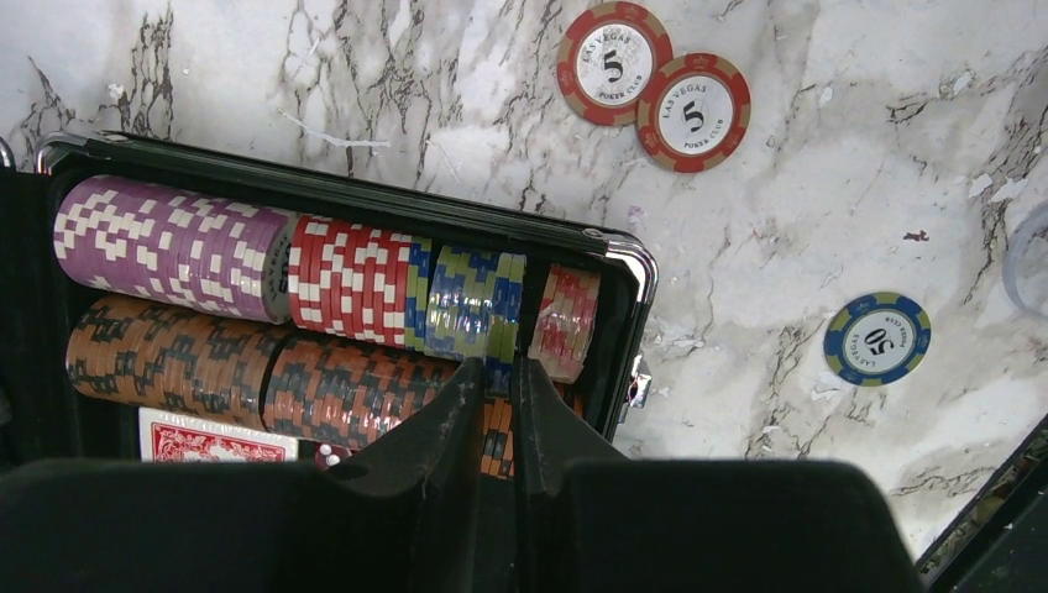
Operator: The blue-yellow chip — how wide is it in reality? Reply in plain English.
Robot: About 4.0cm across.
